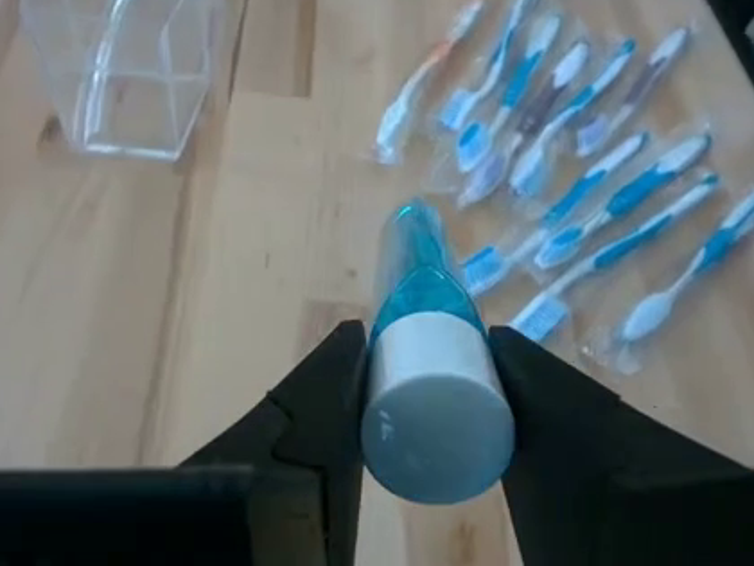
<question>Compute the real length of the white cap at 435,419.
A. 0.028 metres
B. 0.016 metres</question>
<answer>A</answer>
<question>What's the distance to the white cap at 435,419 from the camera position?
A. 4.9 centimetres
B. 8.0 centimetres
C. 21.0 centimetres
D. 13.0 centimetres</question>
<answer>B</answer>
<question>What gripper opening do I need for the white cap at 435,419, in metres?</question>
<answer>0.020 metres</answer>
